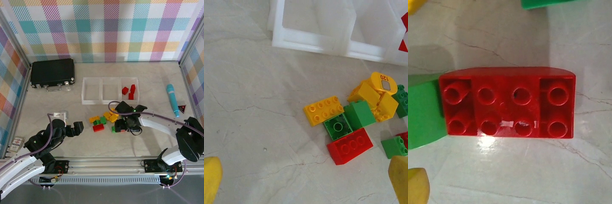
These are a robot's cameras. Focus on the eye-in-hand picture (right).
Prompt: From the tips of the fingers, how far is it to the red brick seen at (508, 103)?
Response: About 0.034 m straight-line.

